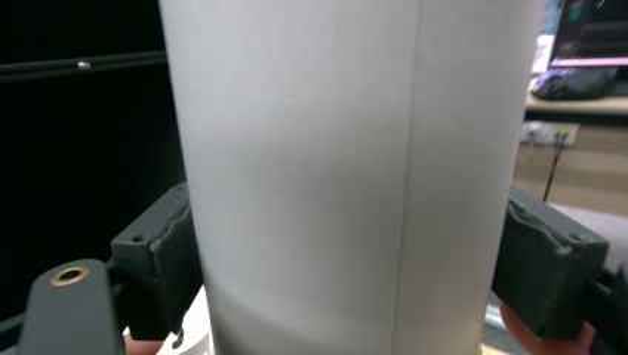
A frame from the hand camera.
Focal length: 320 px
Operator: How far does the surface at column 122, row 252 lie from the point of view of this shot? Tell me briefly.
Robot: The camera is separated from the surface at column 122, row 252 by 6.4 cm.
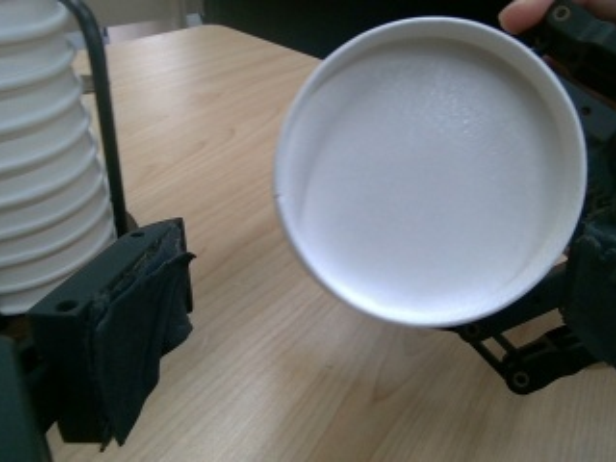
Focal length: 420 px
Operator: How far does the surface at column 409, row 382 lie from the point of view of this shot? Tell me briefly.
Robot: The camera is separated from the surface at column 409, row 382 by 19.4 cm.
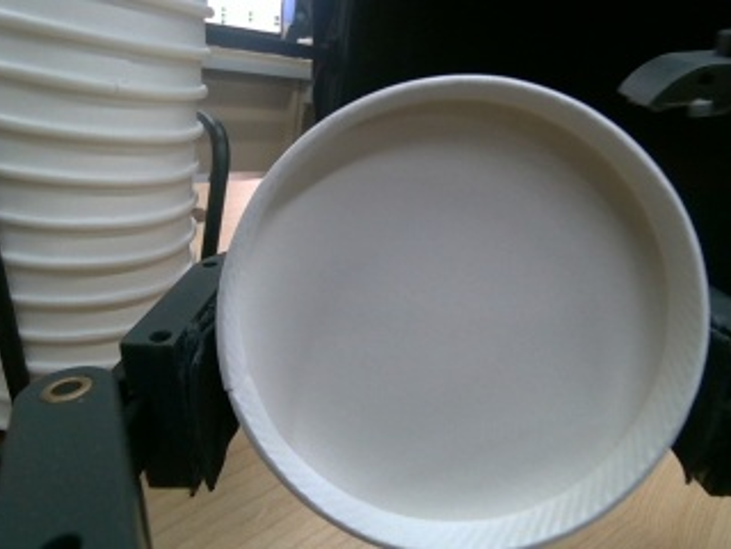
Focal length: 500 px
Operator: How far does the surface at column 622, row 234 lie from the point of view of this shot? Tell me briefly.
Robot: The camera is separated from the surface at column 622, row 234 by 7.9 cm.
